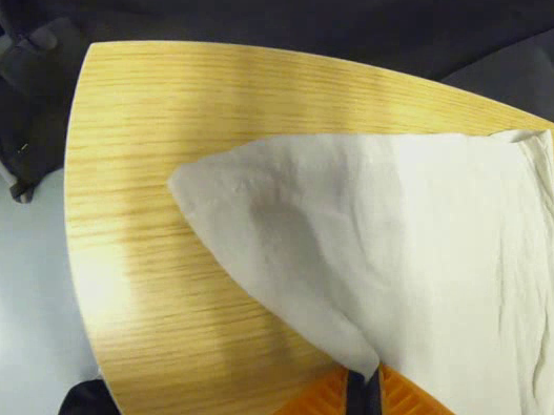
Operator: Measured from the camera, is pixel (102, 135) farther than pixel (334, 409)?
Robot: yes
Operator: At what distance from the camera does pixel (291, 254) appear? Answer in a sentence.
Robot: From where the picture was taken, pixel (291, 254) is about 13.3 cm away.
Operator: How far off is pixel (144, 163) from whoever took this picture? Answer in a sentence.
Robot: The range from the camera to pixel (144, 163) is 12.4 cm.
Operator: Depth to pixel (195, 332), please. Answer in a sentence.
Robot: The estimated depth of pixel (195, 332) from the camera is 12.0 cm.
Operator: Compute the depth of pixel (223, 304) in camera coordinates. Answer in a sentence.
Robot: Measured from the camera, pixel (223, 304) is 12.6 cm away.
Operator: What's the z-distance of pixel (186, 132) from the camera? Answer in a sentence.
Robot: Pixel (186, 132) has a depth from the camera of 13.1 cm.
Operator: If you stretched a string from pixel (291, 254) straight to pixel (186, 132), how long would it be? Answer in a sentence.
Robot: The distance of pixel (291, 254) from pixel (186, 132) is about 7.0 cm.
